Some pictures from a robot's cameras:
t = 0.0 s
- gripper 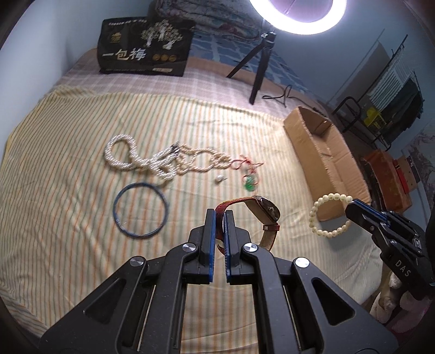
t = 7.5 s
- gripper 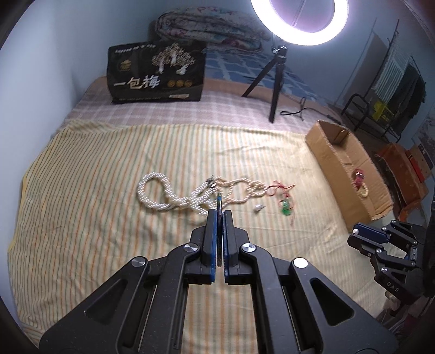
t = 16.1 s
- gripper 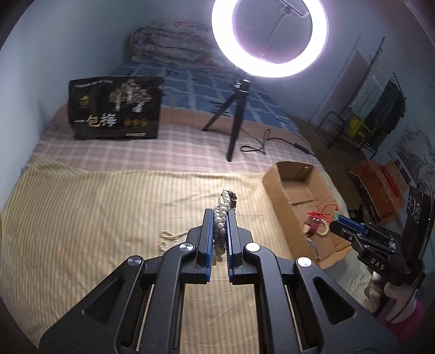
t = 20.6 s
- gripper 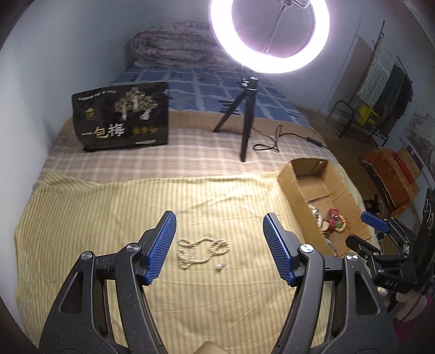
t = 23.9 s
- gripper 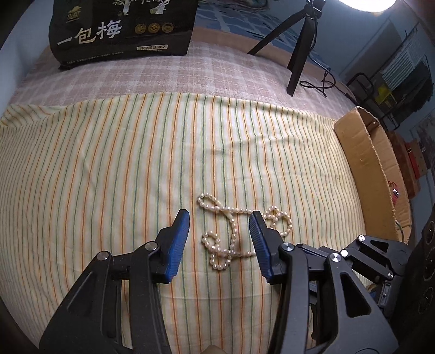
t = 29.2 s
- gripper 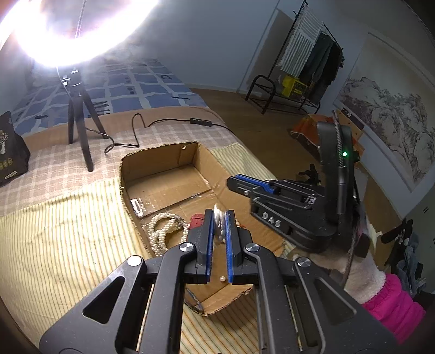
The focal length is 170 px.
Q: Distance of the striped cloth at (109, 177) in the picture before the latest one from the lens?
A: Along the camera's viewing axis, the striped cloth at (109, 177) in the picture before the latest one is 117 mm out.
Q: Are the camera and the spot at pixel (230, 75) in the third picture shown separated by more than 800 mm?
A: Yes
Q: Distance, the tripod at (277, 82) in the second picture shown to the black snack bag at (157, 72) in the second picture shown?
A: In the real scene, the tripod at (277, 82) in the second picture shown and the black snack bag at (157, 72) in the second picture shown are separated by 290 mm, point to point.
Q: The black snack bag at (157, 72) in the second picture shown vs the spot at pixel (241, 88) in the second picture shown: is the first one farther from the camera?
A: No
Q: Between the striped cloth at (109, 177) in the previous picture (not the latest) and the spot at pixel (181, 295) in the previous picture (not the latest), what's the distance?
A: The spot at pixel (181, 295) in the previous picture (not the latest) lies at a distance from the striped cloth at (109, 177) in the previous picture (not the latest) of about 109 mm.
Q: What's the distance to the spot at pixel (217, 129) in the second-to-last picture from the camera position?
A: The spot at pixel (217, 129) in the second-to-last picture appears at a camera distance of 166 mm.
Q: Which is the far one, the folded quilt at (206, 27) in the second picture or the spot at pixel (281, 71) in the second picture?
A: As for the folded quilt at (206, 27) in the second picture and the spot at pixel (281, 71) in the second picture, the farther away is the folded quilt at (206, 27) in the second picture.
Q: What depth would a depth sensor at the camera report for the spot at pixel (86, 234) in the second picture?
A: The spot at pixel (86, 234) in the second picture appears at a camera distance of 162 mm.
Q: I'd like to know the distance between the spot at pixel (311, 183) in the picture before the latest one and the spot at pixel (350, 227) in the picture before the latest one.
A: Taking depth into account, the spot at pixel (311, 183) in the picture before the latest one and the spot at pixel (350, 227) in the picture before the latest one are 97 mm apart.
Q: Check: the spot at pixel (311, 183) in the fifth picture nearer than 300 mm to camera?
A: Yes
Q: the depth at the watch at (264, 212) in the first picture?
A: The watch at (264, 212) in the first picture has a depth from the camera of 134 mm.
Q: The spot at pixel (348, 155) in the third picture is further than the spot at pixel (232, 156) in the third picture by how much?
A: Relative to the camera, the spot at pixel (348, 155) in the third picture is deeper than the spot at pixel (232, 156) in the third picture by 1383 mm.
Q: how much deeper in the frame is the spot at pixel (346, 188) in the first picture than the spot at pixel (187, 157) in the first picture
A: The spot at pixel (346, 188) in the first picture sits deeper in the scene than the spot at pixel (187, 157) in the first picture, by 92 mm.
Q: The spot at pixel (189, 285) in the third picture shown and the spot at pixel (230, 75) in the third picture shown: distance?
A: Going straight from the spot at pixel (189, 285) in the third picture shown to the spot at pixel (230, 75) in the third picture shown covers 1229 mm.
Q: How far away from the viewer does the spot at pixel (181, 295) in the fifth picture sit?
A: The distance between the lens and the spot at pixel (181, 295) in the fifth picture is 99 mm.
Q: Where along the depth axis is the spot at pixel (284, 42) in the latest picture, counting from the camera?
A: Seen from the camera, the spot at pixel (284, 42) in the latest picture lies at a depth of 1252 mm.
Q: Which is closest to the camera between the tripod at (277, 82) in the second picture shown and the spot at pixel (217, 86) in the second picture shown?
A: Between the spot at pixel (217, 86) in the second picture shown and the tripod at (277, 82) in the second picture shown, the nearer to the camera turns out to be the tripod at (277, 82) in the second picture shown.
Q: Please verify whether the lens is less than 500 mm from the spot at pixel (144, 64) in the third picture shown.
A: No
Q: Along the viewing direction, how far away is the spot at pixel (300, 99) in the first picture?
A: Measured from the camera, the spot at pixel (300, 99) in the first picture is 556 mm away.
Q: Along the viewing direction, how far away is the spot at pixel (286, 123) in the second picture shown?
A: Relative to the camera, the spot at pixel (286, 123) in the second picture shown sits at a depth of 418 mm.
